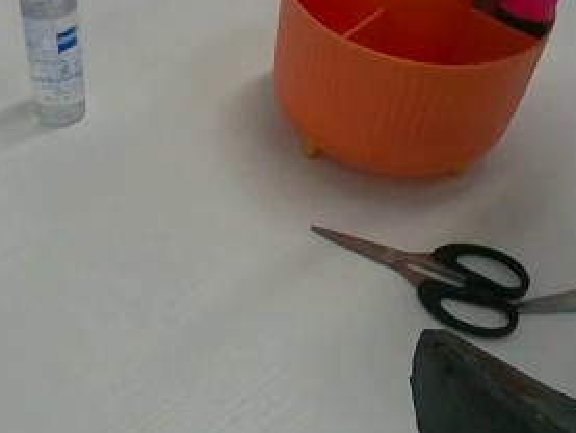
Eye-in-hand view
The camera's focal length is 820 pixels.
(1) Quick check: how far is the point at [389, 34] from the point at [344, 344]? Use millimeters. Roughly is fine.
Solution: 172 millimeters.
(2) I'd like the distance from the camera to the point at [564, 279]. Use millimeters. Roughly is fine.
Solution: 449 millimeters.
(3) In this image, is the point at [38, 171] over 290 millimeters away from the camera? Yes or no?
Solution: Yes.
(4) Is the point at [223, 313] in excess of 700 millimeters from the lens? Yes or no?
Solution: No.
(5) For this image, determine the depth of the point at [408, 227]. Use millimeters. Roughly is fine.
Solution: 462 millimeters.
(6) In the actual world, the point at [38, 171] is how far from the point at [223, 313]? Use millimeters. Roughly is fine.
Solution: 143 millimeters.
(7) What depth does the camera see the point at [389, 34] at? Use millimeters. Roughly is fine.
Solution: 455 millimeters.
